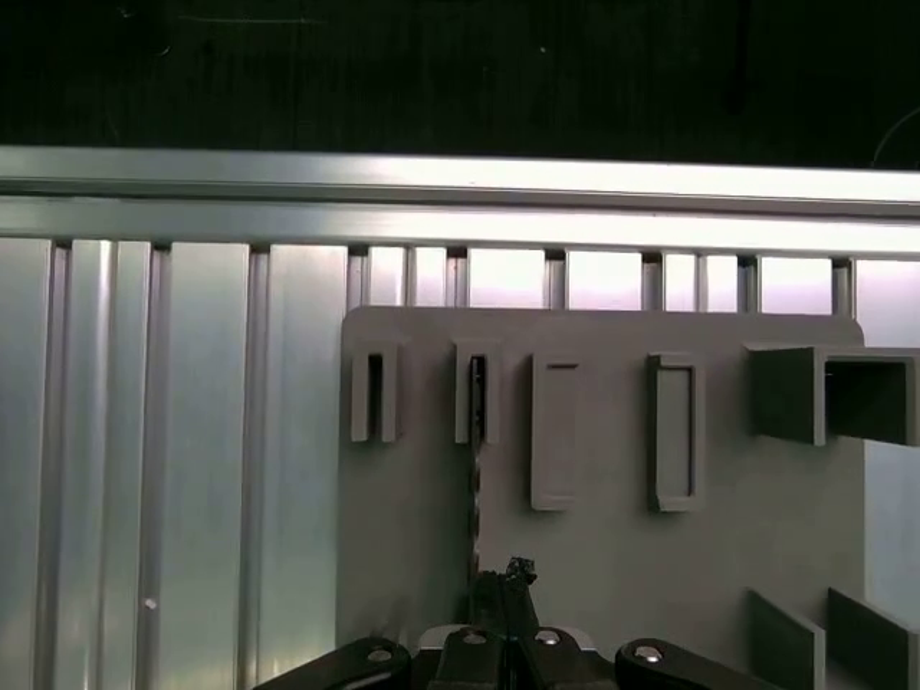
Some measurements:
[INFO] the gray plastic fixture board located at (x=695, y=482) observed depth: 210 mm
